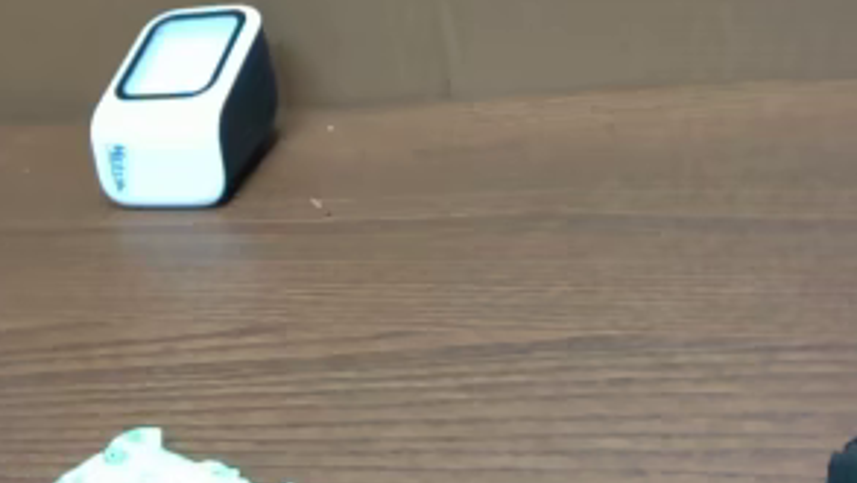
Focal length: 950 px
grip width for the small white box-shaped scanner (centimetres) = 11.3
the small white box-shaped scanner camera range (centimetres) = 56.2
